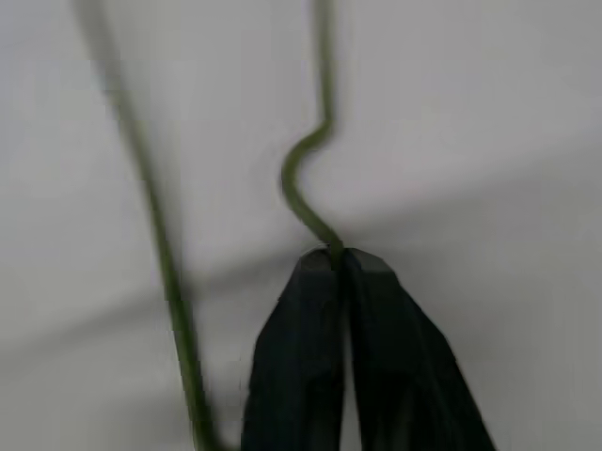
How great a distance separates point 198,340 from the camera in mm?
95

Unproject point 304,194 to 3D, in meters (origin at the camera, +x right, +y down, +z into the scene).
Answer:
(0.002, -0.008, 0.103)

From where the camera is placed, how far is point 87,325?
0.321ft

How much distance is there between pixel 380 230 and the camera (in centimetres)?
10.0

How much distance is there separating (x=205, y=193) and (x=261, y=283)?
1.15 inches

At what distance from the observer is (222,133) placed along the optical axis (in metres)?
0.107

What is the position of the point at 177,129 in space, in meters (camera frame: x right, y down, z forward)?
(-0.034, -0.028, 0.107)

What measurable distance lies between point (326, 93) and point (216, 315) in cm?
6.9

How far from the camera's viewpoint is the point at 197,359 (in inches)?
3.71

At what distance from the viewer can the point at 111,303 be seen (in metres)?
0.098

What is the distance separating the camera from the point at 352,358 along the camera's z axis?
7.5 cm

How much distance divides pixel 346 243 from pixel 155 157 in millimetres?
59

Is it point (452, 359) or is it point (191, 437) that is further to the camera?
point (191, 437)

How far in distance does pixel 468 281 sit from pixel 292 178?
5.4cm

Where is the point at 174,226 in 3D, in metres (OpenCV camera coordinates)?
(-0.034, 0.000, 0.103)

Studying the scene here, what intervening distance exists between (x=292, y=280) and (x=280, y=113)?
5.3 centimetres

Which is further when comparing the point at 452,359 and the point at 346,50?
the point at 346,50

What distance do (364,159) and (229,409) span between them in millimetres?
75

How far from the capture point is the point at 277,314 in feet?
0.232

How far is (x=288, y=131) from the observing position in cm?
10.7

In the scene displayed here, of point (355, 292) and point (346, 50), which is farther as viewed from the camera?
point (346, 50)
